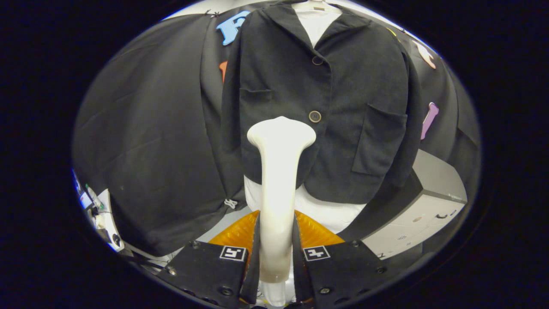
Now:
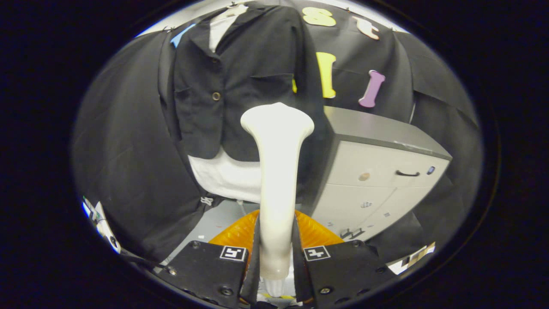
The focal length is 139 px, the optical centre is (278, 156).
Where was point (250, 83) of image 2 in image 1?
[366, 113]
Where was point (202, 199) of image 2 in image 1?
[226, 201]
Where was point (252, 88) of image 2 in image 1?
[367, 121]
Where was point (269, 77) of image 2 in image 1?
[388, 113]
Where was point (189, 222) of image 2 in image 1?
[206, 222]
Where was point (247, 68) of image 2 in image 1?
[365, 91]
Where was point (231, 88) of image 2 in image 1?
[339, 112]
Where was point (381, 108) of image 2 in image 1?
[428, 143]
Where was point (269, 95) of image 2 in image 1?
[385, 136]
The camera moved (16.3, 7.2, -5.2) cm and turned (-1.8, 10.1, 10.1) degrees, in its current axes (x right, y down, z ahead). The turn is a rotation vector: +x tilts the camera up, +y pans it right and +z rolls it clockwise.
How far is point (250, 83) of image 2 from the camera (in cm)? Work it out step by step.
Match in image 1: (366, 113)
Lens distortion: too large to triangulate
Estimated depth ≈ 26.1 cm
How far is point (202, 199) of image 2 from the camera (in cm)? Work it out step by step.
Match in image 1: (226, 201)
Lens distortion: too large to triangulate
Estimated depth ≈ 128.4 cm
